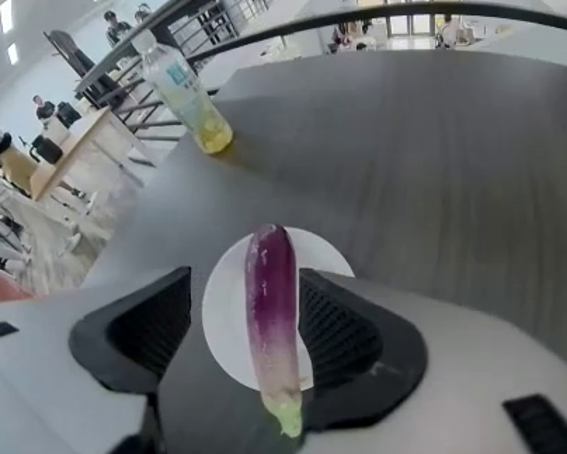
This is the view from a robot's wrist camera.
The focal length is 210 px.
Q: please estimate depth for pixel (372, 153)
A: 0.237m
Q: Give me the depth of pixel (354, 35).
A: 4.805m
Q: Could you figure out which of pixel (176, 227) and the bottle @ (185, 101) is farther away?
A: Pixel (176, 227)
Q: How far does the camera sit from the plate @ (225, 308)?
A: 0.207m
